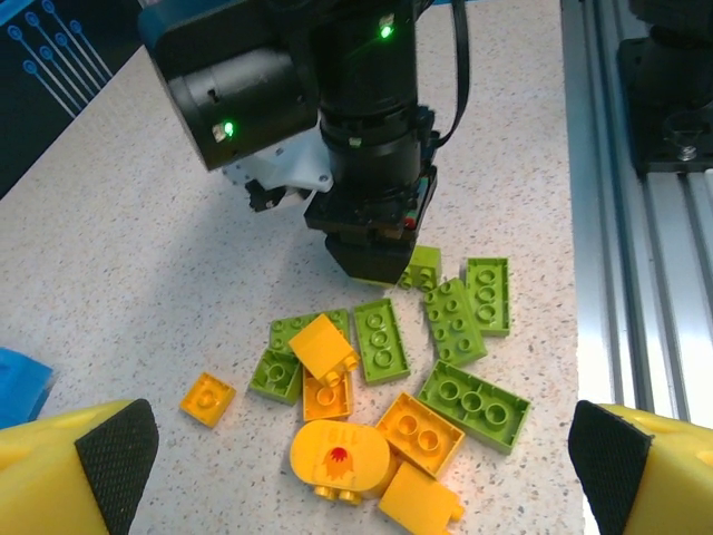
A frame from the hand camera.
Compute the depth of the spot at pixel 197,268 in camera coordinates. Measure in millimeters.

426 millimetres

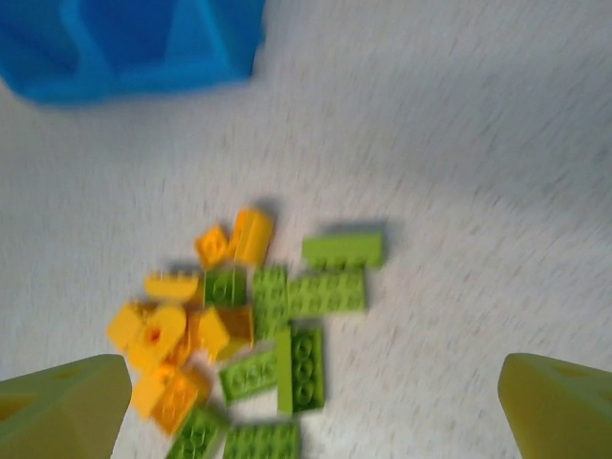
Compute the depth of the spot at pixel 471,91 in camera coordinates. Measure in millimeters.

315 millimetres

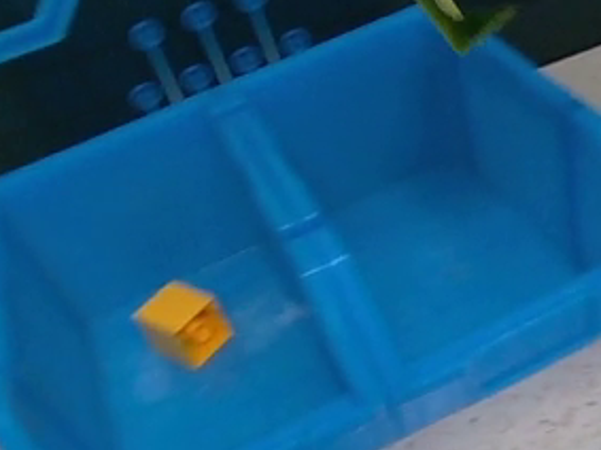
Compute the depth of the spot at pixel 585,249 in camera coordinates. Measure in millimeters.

440 millimetres

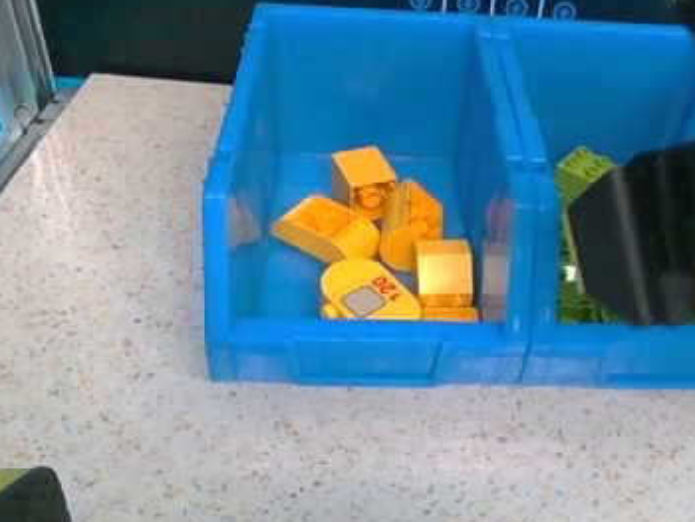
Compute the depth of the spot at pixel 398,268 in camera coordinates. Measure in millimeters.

464 millimetres

